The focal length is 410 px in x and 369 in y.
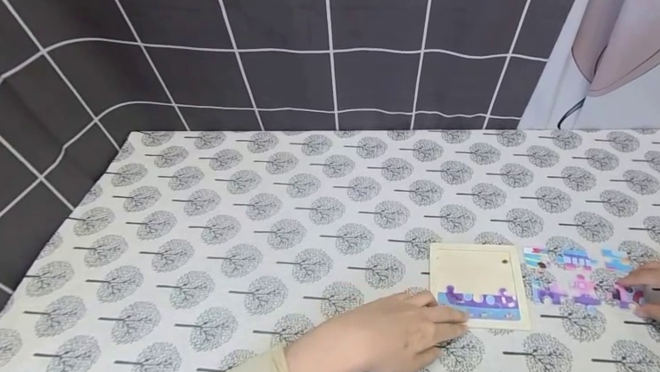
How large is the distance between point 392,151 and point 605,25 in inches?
14.22

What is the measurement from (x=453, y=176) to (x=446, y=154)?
0.048m

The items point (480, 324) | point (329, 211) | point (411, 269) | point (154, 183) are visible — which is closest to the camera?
point (480, 324)

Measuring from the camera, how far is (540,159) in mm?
592

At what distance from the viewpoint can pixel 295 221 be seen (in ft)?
1.890

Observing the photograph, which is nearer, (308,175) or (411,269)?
(411,269)

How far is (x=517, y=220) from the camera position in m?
0.530

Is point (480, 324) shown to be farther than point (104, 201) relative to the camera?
No

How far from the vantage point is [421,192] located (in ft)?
1.911

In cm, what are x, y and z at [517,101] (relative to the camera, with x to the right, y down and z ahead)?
(28.9, -14.4, 58.9)

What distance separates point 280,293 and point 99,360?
7.38 inches

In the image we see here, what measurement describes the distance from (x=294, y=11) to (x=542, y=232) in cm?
44.4

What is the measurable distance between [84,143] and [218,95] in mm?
194

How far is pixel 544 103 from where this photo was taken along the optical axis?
0.585m

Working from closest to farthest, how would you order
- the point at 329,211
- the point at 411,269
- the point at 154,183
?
1. the point at 411,269
2. the point at 329,211
3. the point at 154,183

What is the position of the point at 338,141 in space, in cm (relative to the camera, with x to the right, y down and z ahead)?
(1.4, -7.9, 66.1)

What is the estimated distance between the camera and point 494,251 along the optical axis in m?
0.507

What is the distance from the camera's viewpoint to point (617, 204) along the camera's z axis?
1.712 ft

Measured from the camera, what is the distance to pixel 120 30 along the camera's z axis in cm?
53.7

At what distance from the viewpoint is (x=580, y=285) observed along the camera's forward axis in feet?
1.517

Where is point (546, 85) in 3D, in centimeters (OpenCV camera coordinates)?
(31.8, -16.3, 55.3)

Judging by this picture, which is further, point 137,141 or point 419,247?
point 137,141

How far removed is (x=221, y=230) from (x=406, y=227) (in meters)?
0.244
